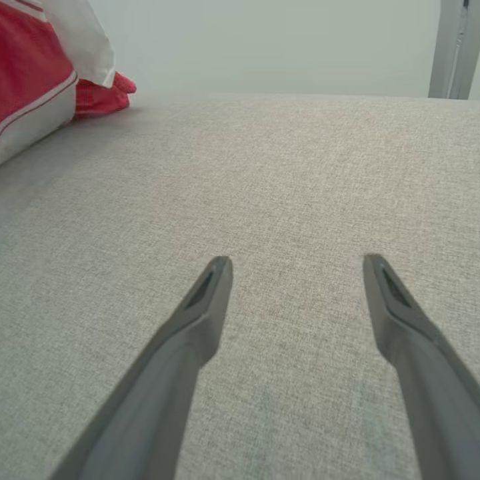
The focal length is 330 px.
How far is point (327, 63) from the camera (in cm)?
66.5
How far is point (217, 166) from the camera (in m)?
0.298
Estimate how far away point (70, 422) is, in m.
0.170
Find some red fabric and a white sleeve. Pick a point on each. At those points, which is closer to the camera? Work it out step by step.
Red fabric: pixel (101, 101), depth ≈ 42.5 cm
White sleeve: pixel (80, 49), depth ≈ 33.2 cm
Compare the depths: 33.2 < 42.5
Answer: white sleeve
